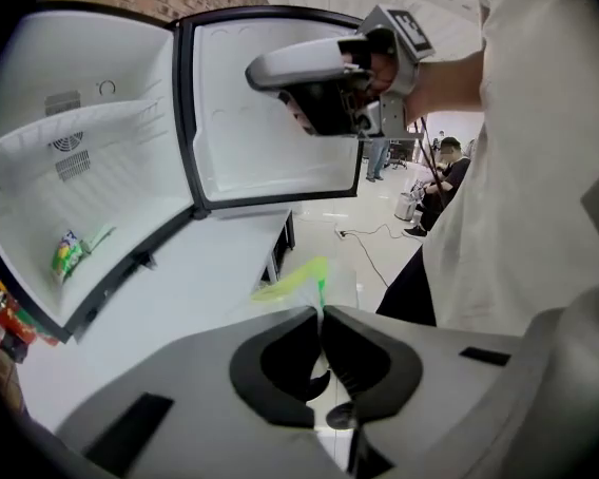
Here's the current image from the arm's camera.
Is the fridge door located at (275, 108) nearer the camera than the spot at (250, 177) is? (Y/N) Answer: Y
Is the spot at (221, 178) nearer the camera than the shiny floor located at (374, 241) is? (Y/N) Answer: Y
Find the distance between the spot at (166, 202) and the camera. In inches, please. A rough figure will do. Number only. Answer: 13
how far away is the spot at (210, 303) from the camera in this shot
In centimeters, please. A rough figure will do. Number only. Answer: 23
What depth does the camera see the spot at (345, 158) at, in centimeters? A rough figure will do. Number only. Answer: 31
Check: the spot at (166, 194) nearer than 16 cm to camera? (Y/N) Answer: N
